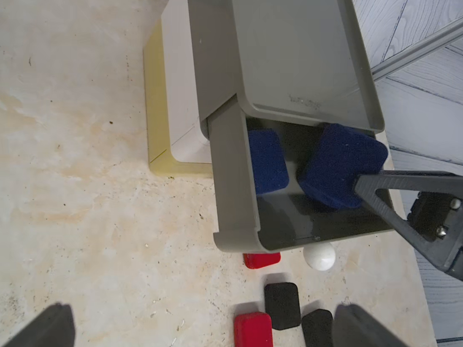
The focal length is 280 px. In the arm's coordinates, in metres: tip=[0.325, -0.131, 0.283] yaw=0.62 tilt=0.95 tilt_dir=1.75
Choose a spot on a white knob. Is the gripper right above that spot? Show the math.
White knob: at (318, 254)
Spot straight below the gripper: (71, 279)
Error right in the image ≈ 0.183 m
Error up in the image ≈ 0.022 m
Image right, in the arm's axes = (cos(yaw), sin(yaw)) = (cos(0.62), sin(0.62)) = (0.814, 0.581)
Image up, in the arm's axes = (-sin(yaw), cos(yaw)) = (-0.581, 0.814)
Move = error right × image right + error up × image up = 0.183 × (0.814, 0.581) + 0.022 × (-0.581, 0.814) = (0.136, 0.124) m
New position = tip + move = (0.325, -0.131) + (0.136, 0.124) = (0.461, -0.007) m
Length of the move = √(0.136² + 0.124²) = 0.184 m
Lined up (within 0.02 m)? 0.184 ≥ 0.02, so no
